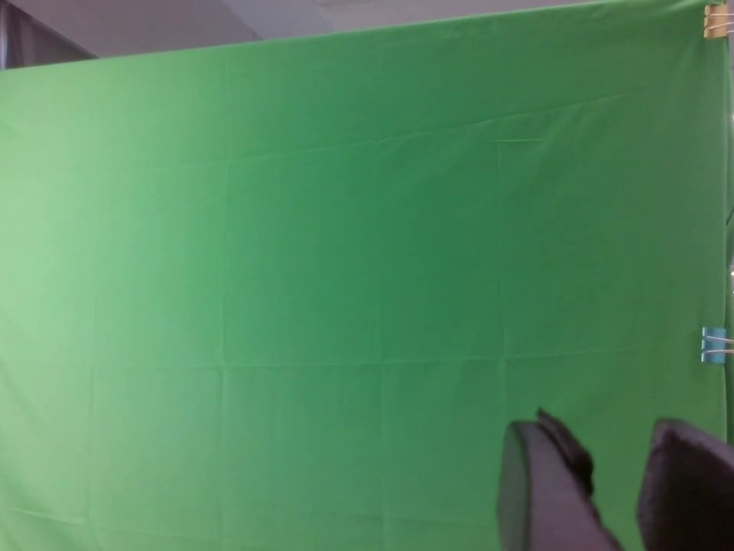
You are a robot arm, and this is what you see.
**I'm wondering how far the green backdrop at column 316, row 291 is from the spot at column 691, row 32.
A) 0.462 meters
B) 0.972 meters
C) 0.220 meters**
A

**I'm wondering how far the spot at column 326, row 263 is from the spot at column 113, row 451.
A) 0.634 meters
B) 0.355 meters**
B

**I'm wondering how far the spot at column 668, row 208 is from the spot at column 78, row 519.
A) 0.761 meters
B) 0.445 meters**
A

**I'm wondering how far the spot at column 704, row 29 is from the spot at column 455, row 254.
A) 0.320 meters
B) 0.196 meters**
A

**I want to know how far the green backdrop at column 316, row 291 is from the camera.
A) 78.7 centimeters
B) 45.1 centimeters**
A

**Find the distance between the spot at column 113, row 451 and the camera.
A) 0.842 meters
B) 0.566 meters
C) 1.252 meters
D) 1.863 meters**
A

